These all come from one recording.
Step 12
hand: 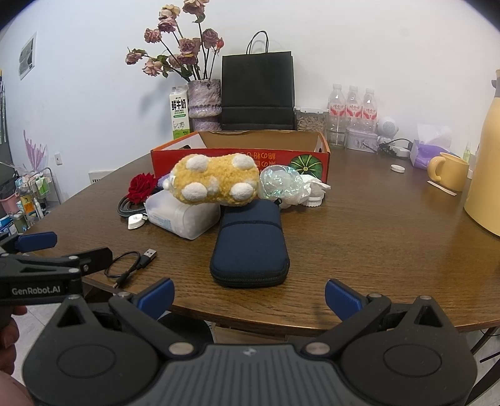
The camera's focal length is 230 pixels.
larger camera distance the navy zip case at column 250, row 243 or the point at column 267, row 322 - The navy zip case at column 250, row 243
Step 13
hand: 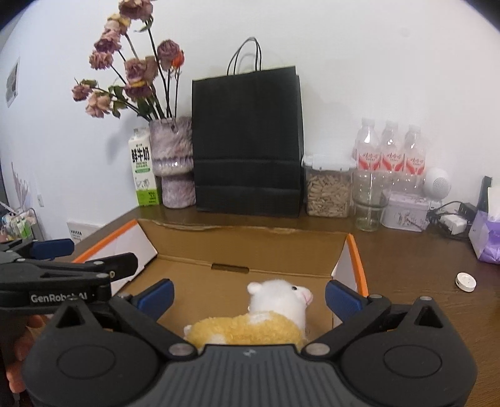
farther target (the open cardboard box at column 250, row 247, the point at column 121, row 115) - The point at column 121, row 115
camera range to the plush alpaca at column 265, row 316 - 183 millimeters
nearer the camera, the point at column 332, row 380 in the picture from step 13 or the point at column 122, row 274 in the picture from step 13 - The point at column 332, row 380 in the picture from step 13
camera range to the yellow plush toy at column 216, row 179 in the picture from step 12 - 240 millimeters
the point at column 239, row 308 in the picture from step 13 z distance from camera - 269 millimeters
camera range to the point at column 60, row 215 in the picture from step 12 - 358 millimeters
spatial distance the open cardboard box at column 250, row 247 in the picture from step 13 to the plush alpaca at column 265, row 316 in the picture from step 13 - 144 millimeters
